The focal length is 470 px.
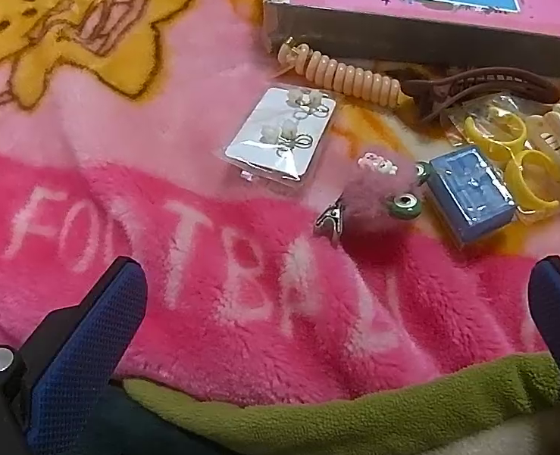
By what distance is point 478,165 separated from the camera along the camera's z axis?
8.41 inches

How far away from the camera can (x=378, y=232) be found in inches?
8.66

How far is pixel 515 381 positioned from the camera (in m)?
0.159

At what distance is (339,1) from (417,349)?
0.252 m

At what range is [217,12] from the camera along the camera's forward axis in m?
0.314

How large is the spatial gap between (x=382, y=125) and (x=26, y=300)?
0.707 ft

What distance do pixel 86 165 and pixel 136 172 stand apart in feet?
0.093

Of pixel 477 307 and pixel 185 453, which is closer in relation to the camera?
pixel 185 453

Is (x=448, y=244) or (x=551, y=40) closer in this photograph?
(x=448, y=244)

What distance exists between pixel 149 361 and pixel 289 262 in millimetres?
78

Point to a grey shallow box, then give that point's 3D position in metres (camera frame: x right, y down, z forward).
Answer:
(397, 29), at (0.071, -0.120, 0.259)

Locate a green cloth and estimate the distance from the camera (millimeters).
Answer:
[412, 426], 162 millimeters

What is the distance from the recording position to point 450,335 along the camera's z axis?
20.1 cm

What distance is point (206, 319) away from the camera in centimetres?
19.4

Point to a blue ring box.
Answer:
(469,195)

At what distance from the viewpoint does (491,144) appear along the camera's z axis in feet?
0.766

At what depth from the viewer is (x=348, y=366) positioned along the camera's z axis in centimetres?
18.9

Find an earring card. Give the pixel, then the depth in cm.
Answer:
[281, 132], 23.4 cm

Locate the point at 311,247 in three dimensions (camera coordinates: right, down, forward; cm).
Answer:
(1.4, 0.9, 21.0)

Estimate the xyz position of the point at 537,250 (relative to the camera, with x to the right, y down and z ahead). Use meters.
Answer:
(0.133, 0.017, 0.218)

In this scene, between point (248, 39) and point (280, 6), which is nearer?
point (280, 6)

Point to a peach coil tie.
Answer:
(348, 78)

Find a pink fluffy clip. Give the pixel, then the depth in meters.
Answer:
(374, 195), 0.201 meters
